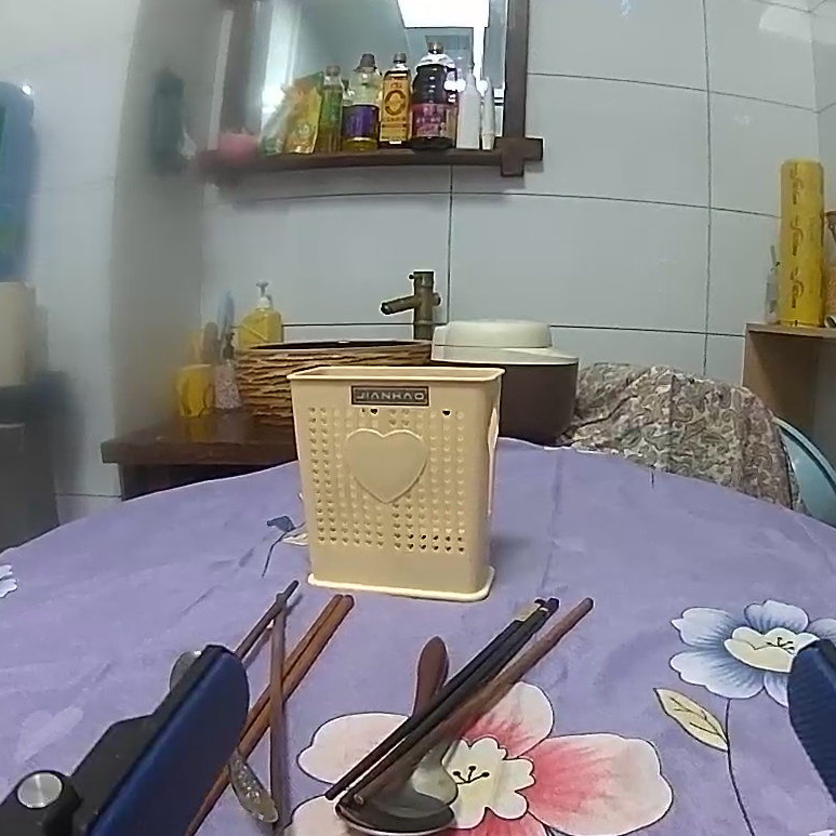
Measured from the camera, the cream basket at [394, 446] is 43.3 centimeters away.
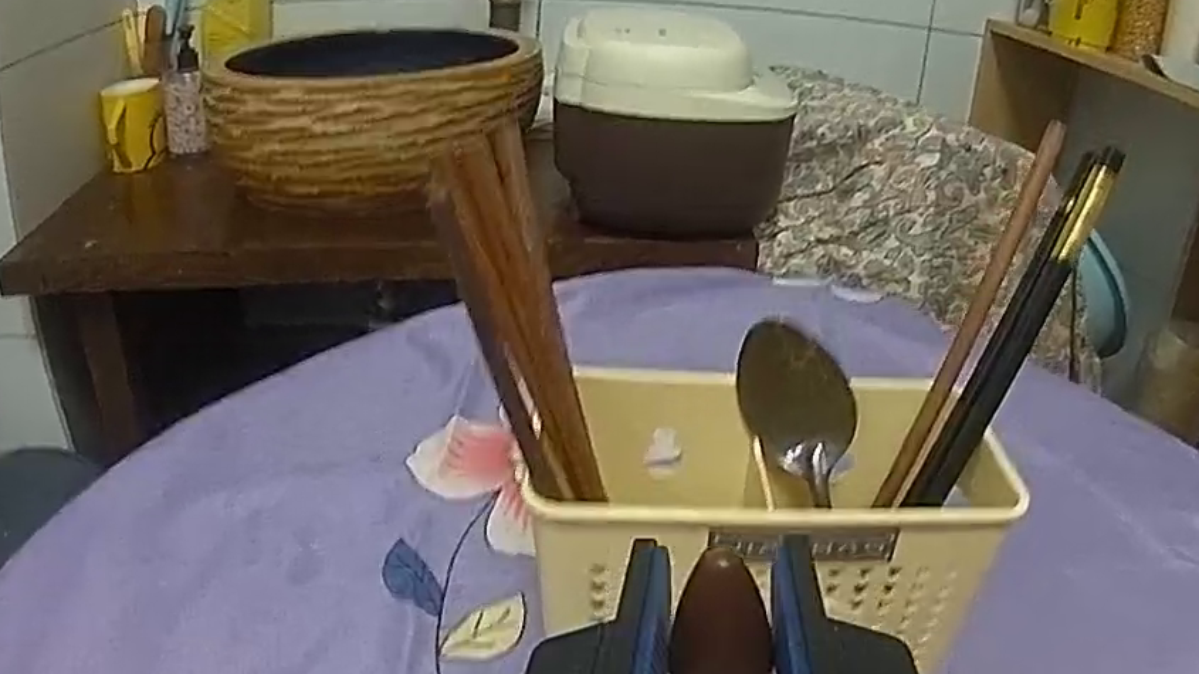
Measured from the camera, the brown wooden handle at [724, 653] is 11.3 centimeters away.
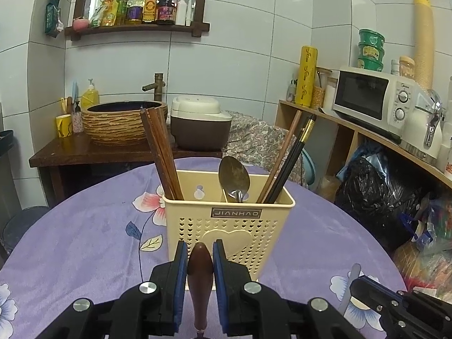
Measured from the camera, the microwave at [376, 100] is 62.4 centimeters away.
